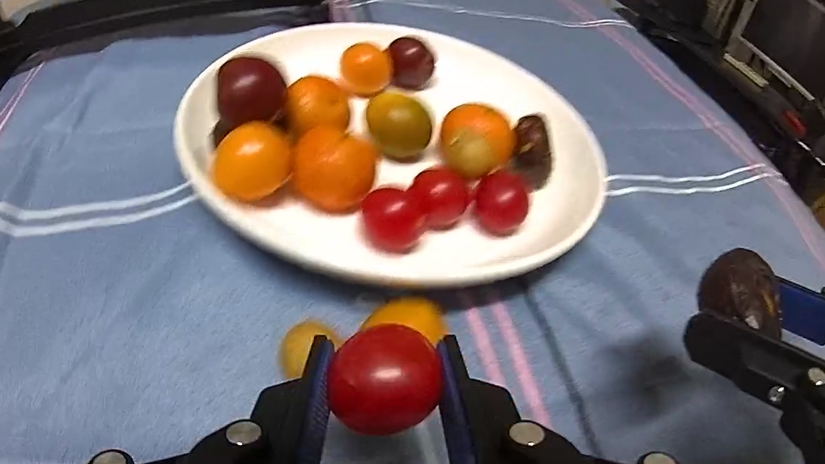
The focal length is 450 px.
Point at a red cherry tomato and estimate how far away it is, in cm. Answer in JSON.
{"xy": [387, 373], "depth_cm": 10.1}
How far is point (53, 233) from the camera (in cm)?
20.1
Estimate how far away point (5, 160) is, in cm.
23.1
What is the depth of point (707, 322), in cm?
10.8
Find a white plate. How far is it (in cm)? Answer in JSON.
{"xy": [463, 82], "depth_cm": 32.8}
